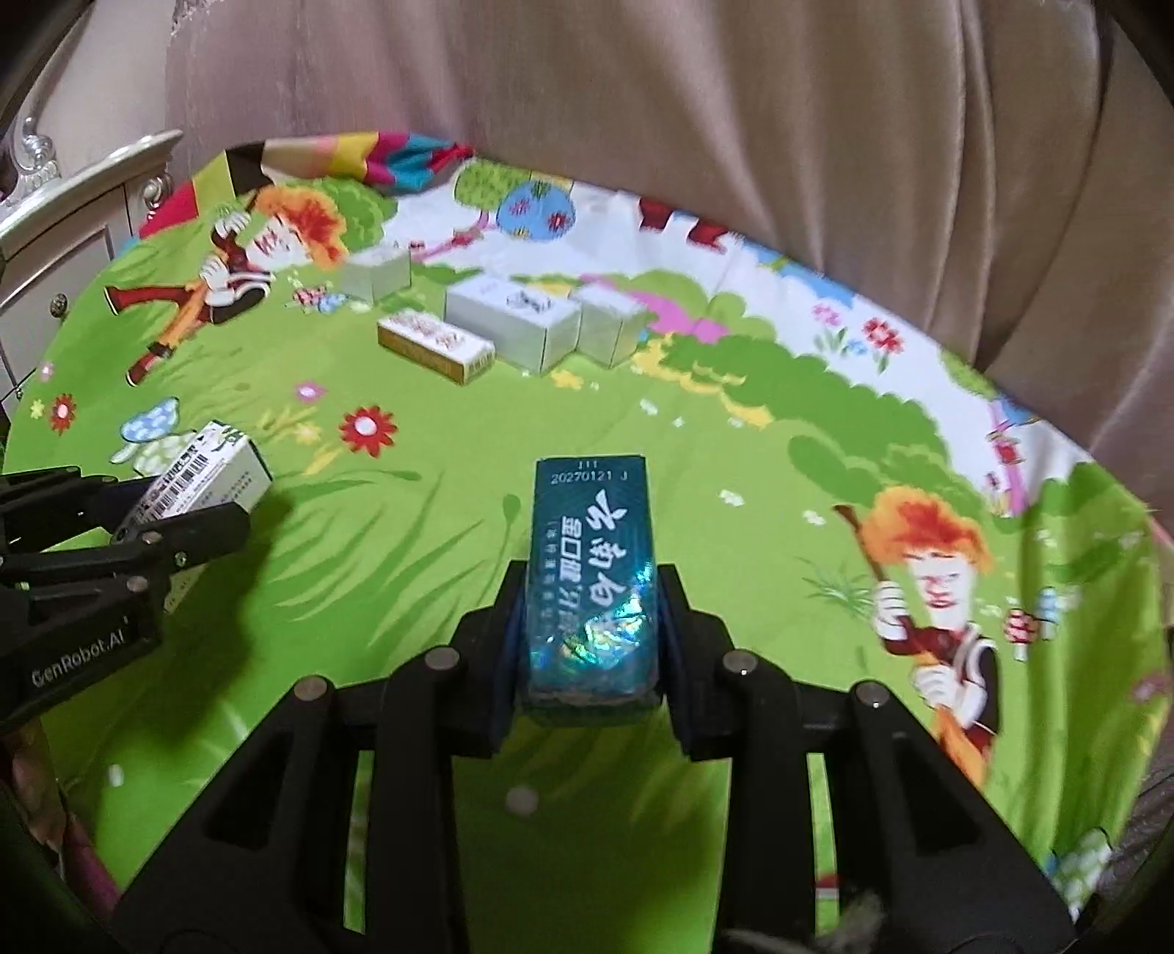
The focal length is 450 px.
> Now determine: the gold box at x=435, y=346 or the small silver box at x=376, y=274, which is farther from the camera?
Of the gold box at x=435, y=346 and the small silver box at x=376, y=274, the one farther from the camera is the small silver box.
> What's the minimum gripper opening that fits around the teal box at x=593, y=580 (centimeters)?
The width across the teal box at x=593, y=580 works out to 2.8 cm.
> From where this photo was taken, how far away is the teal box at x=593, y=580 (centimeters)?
The camera is separated from the teal box at x=593, y=580 by 9.4 cm.
